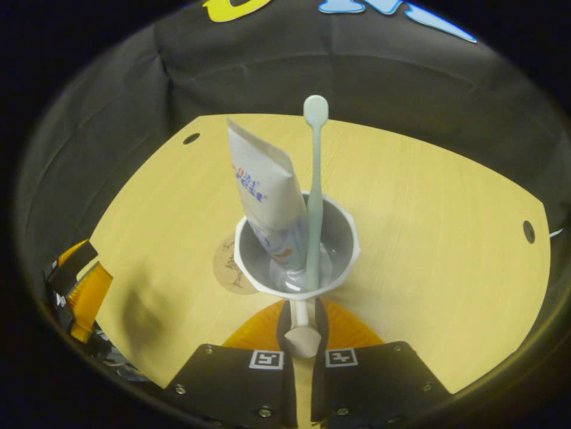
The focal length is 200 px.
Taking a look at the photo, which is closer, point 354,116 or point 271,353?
point 271,353

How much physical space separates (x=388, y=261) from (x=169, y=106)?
1039 millimetres

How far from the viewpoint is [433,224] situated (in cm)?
20.2

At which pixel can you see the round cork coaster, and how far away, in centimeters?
(226, 270), 22.6 centimeters

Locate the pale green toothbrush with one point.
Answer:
(313, 196)

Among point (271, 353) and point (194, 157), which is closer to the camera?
point (271, 353)

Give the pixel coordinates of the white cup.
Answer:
[338, 248]

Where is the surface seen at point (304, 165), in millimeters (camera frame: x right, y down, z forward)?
(31, -90, 305)

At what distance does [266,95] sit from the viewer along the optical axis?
1.539ft

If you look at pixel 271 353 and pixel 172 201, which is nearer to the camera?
pixel 271 353

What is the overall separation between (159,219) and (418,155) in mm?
505

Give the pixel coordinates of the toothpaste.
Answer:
(267, 193)

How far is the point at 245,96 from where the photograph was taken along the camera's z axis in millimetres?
508

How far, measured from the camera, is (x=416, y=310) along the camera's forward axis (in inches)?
5.86

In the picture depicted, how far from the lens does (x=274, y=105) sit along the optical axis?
0.491m

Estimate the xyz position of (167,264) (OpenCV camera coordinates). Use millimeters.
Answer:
(-186, 85, 250)

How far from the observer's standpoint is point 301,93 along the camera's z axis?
0.415m

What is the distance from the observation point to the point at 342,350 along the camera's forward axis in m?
0.064

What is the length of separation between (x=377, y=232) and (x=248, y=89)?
0.586 metres

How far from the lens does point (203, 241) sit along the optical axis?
0.847 feet

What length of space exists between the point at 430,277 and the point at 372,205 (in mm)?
135
